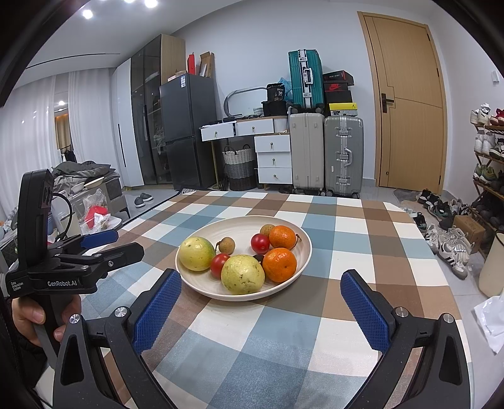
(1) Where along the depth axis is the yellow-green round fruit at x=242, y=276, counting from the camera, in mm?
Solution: 225 mm.
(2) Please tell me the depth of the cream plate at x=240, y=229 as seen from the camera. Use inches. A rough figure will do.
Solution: Roughly 16 in from the viewpoint.
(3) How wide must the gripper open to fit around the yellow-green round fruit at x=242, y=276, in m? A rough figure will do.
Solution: That'd be about 0.06 m.
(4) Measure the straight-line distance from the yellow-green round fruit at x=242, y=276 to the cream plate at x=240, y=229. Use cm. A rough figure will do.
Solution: My estimate is 20 cm.
